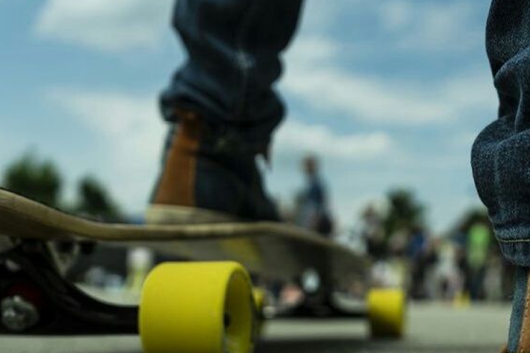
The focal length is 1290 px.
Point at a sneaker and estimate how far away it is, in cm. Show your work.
Position in the image: (208, 178)
Opposite edges: (162, 161), (275, 206)
Size in pixels = √((275 − 162)² + (206 − 161)²) = 122 px
Real size ≈ 9.4 cm
Distance from the camera = focal length × real size ÷ size in pixels = 1290 × 9.4 ÷ 122 = 99.4 cm
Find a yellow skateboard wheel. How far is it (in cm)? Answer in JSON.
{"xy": [198, 319], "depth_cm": 77.9}
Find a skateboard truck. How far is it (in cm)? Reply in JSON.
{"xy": [24, 299], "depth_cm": 85.1}
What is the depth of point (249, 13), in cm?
97.8
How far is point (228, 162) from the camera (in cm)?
100.6
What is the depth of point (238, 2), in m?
0.970
